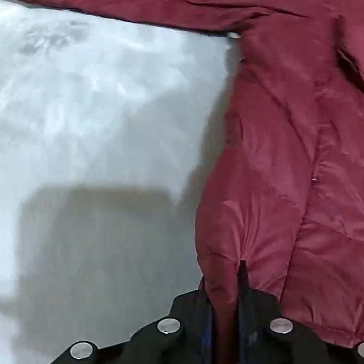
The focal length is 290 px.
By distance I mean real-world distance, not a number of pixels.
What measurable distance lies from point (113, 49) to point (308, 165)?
0.589ft

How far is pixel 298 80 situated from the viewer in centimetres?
20.4

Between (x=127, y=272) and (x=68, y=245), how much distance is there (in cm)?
3.9

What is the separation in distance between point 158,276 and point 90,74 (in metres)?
0.160

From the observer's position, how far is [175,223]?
17.4 centimetres

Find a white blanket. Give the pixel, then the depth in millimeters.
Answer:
(40, 127), 188 millimeters

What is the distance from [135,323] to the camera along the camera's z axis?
0.144 meters

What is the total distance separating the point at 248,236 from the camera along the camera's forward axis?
0.429 ft

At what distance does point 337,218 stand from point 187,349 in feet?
0.469

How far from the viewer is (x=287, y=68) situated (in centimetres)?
20.5

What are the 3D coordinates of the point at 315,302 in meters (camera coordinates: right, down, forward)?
(0.074, 0.068, 0.138)

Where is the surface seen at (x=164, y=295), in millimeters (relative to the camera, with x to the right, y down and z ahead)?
(-12, 64, 154)

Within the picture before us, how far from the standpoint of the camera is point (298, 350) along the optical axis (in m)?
0.057

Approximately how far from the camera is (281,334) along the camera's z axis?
6.5 cm

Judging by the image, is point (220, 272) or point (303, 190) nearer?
point (220, 272)

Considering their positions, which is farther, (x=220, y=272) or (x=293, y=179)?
(x=293, y=179)

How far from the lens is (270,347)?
0.064 metres

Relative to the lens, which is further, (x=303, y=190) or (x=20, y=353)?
(x=303, y=190)
